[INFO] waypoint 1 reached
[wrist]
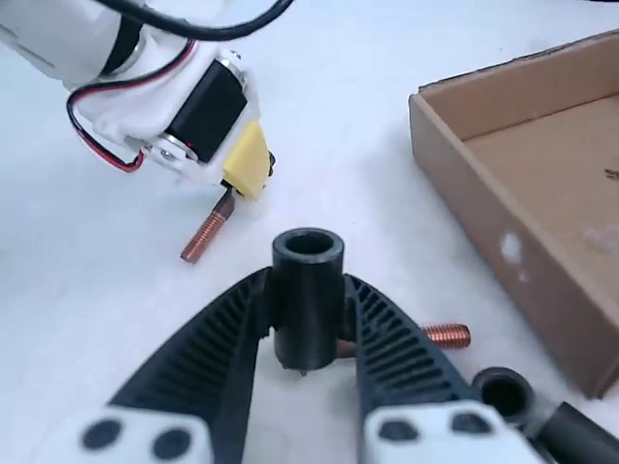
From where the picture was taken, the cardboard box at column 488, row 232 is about one hundred eighty-two millimetres away.
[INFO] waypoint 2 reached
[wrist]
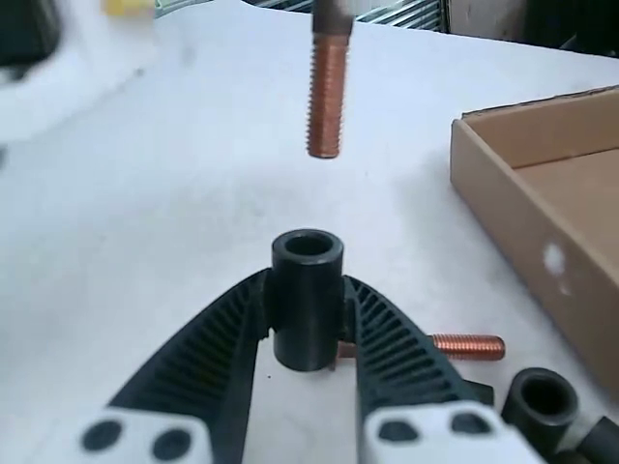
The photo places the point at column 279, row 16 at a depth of six hundred nine millimetres.
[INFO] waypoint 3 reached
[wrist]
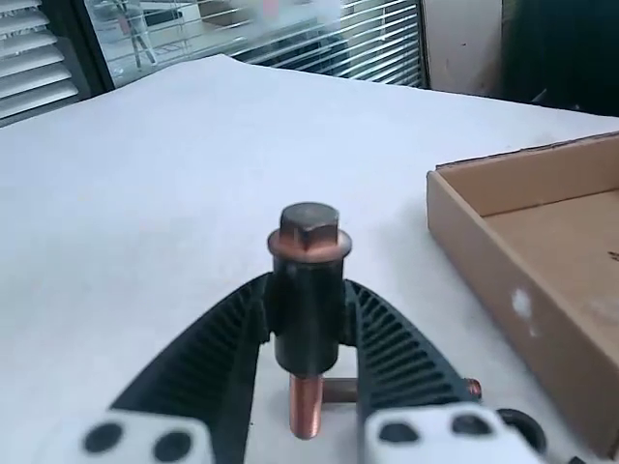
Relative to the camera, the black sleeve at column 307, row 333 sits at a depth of one hundred twenty-two millimetres.
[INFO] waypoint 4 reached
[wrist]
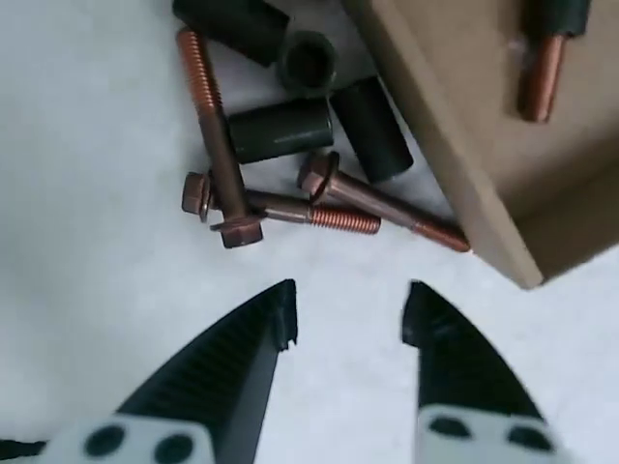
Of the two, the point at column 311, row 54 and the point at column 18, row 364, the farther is the point at column 18, row 364.
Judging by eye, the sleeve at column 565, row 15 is one hundred thirty-seven millimetres from the camera.
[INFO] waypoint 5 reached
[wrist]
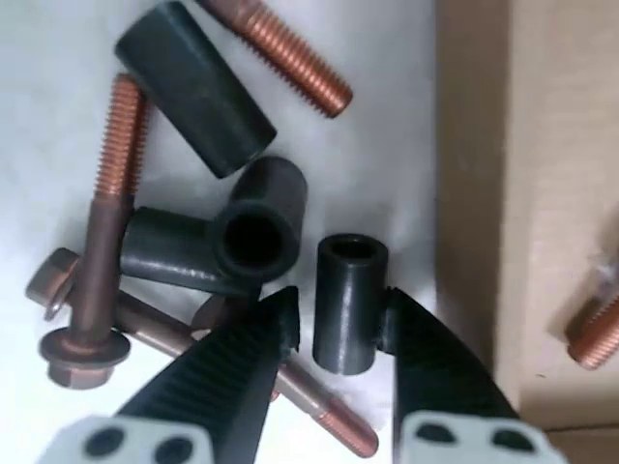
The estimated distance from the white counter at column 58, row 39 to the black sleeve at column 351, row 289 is eighty-six millimetres.
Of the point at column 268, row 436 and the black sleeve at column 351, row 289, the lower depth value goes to the black sleeve at column 351, row 289.
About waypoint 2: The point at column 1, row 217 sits two hundred eighty-seven millimetres from the camera.
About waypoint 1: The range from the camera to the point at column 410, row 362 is ninety-one millimetres.
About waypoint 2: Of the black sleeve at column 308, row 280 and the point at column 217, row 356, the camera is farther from the black sleeve at column 308, row 280.
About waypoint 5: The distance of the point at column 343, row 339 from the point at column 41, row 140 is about eighty-seven millimetres.
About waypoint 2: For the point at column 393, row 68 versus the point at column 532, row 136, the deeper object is the point at column 393, row 68.
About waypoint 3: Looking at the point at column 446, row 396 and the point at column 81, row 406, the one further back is the point at column 81, row 406.
